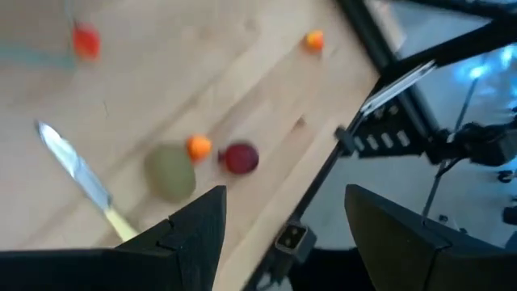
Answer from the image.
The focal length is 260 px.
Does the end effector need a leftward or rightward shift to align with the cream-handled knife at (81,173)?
Left
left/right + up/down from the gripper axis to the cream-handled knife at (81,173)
19.6 cm to the left, then 6.1 cm down
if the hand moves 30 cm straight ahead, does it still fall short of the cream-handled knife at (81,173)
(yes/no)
No
